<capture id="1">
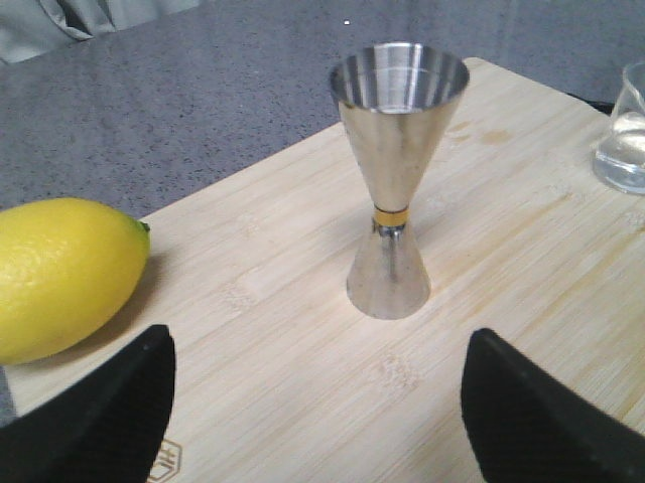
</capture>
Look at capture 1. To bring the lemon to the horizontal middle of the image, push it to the right.
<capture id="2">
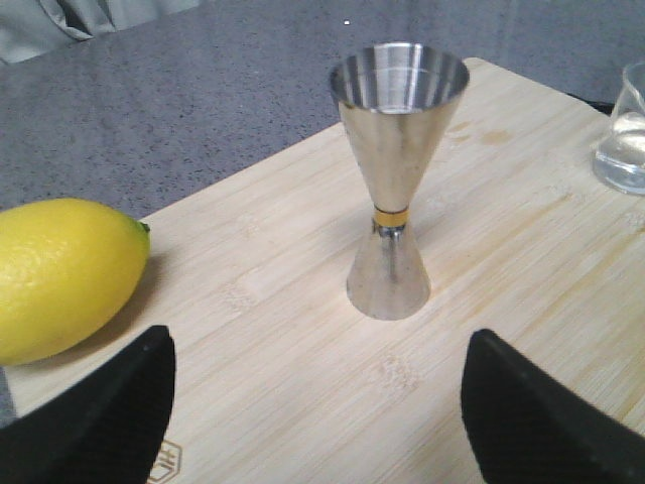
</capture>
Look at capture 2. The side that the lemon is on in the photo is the left.
